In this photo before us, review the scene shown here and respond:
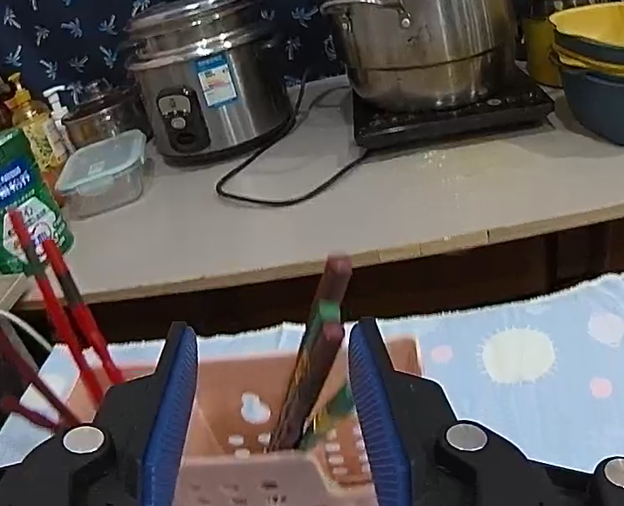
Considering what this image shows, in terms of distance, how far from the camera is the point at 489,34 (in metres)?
0.640

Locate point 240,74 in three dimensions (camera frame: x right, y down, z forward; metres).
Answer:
(-0.107, -0.272, 0.779)

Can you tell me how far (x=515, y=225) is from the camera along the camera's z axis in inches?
20.50

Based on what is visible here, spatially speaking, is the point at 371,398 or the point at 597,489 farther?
the point at 371,398

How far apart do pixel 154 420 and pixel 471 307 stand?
26.78 inches

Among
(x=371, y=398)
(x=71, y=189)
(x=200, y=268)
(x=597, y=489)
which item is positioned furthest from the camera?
(x=71, y=189)

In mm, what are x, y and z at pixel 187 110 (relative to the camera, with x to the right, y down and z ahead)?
(-189, -216, 777)

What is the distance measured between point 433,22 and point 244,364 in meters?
0.520

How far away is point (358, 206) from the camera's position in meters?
0.625

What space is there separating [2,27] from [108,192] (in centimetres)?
63.0

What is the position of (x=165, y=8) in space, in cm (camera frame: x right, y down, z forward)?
(-22.5, -37.8, 74.2)

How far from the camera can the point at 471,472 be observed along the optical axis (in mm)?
74

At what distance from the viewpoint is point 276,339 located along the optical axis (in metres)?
0.496

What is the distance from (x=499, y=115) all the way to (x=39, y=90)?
3.333 ft

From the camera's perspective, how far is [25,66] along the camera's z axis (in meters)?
1.063

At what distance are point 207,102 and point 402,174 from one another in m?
0.319

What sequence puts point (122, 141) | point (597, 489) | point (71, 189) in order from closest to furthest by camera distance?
point (597, 489), point (71, 189), point (122, 141)

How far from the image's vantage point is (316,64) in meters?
1.058

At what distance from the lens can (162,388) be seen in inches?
3.74

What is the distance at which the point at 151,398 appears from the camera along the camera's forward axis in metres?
0.091

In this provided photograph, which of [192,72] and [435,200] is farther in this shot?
[192,72]

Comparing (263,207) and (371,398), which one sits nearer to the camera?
(371,398)

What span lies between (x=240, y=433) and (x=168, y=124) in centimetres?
60.9
